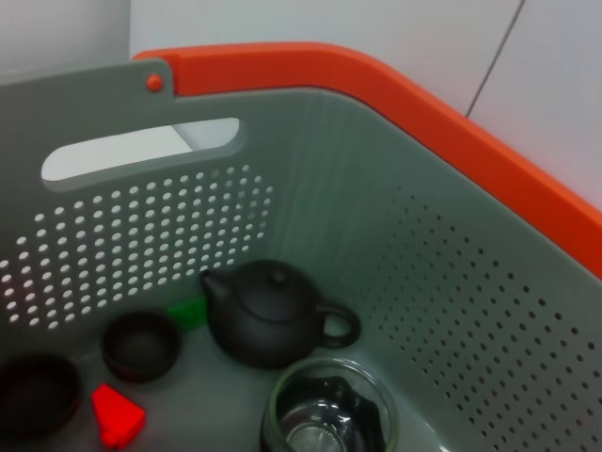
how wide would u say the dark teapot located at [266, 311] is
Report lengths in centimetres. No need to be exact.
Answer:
About 8 centimetres, judging by the image.
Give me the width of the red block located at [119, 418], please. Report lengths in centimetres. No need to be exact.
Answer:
Around 3 centimetres, I'd say.
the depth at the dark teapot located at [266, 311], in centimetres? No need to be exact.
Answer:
The dark teapot located at [266, 311] sits about 36 centimetres away.
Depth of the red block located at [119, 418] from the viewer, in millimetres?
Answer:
The depth is 324 millimetres.
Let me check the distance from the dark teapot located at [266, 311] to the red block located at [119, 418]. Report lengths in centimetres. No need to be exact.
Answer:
Estimated: 10 centimetres.
